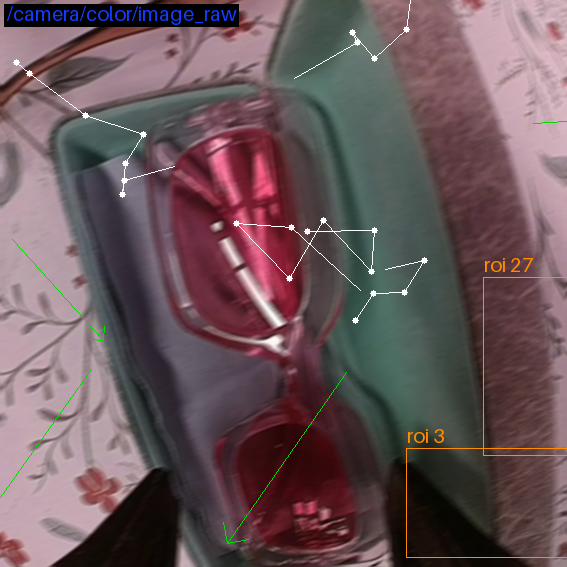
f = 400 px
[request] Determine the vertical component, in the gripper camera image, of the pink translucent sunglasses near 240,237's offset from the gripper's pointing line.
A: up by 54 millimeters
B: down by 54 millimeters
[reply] A
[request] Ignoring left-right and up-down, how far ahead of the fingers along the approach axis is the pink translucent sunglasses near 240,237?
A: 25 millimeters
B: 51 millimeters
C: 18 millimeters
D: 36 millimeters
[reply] D
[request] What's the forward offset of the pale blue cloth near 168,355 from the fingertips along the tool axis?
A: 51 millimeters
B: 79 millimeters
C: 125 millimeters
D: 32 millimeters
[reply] D
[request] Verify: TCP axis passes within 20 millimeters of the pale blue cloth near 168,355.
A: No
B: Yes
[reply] A
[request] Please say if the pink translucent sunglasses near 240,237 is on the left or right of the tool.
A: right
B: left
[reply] B
